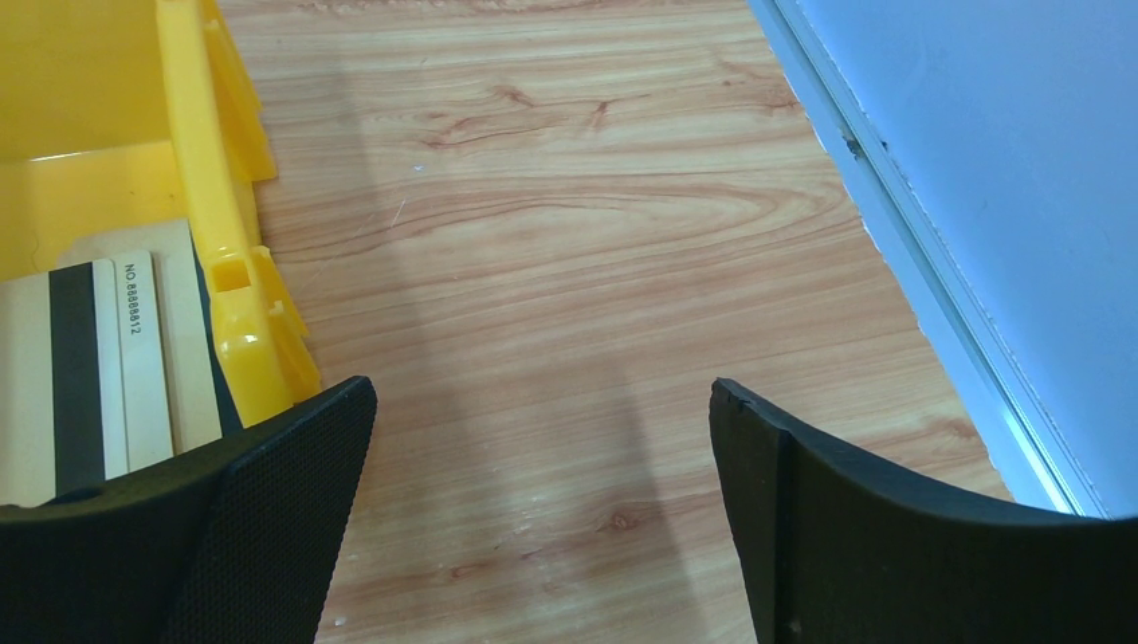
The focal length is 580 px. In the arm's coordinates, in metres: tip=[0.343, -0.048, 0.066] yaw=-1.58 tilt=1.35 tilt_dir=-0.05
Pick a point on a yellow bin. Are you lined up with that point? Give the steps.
Yellow bin: at (132, 134)
Going straight down, the gripper lands at: (524, 445)
Gap right in the image ≈ -0.150 m
Gap up in the image ≈ 0.106 m
Image right, in the arm's axes = (cos(yaw), sin(yaw)) = (cos(-1.58), sin(-1.58)) = (-0.009, -1.000)
Image up, in the arm's axes = (-sin(yaw), cos(yaw)) = (1.000, -0.009)
Move = gap right · image right + gap up · image up = -0.150 · (-0.009, -1.000) + 0.106 · (1.000, -0.009) = (0.107, 0.149) m
Goal = tip + move = (0.343, -0.048) + (0.107, 0.149) = (0.450, 0.101) m
Distance to move = √(0.107² + 0.149²) = 0.183 m
Lined up (within 0.02 m)? 0.183 ≥ 0.02, so no
